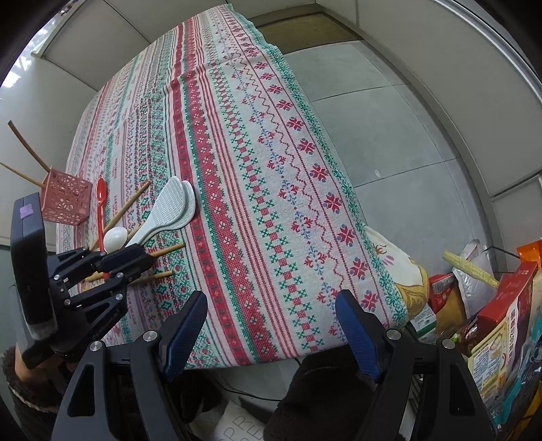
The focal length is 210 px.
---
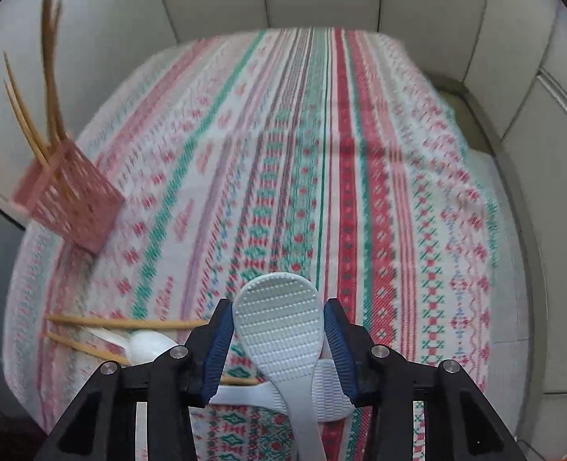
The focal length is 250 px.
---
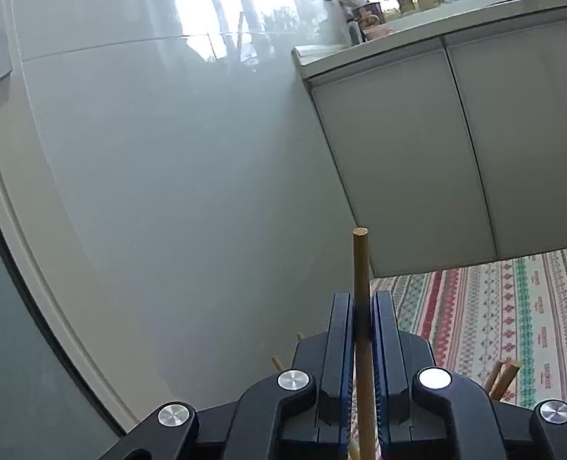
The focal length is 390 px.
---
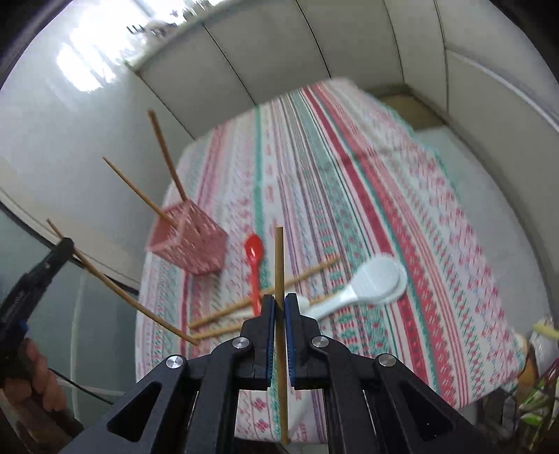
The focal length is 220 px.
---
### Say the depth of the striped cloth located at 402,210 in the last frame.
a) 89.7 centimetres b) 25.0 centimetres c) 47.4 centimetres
b

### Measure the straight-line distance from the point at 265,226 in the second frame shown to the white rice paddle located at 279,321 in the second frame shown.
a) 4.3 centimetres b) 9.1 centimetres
b

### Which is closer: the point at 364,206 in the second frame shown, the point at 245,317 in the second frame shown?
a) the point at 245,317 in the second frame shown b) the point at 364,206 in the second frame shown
a

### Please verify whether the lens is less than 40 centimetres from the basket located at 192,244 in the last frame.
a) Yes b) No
a

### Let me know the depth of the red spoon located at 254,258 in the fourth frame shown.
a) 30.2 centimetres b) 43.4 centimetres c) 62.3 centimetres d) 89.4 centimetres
a

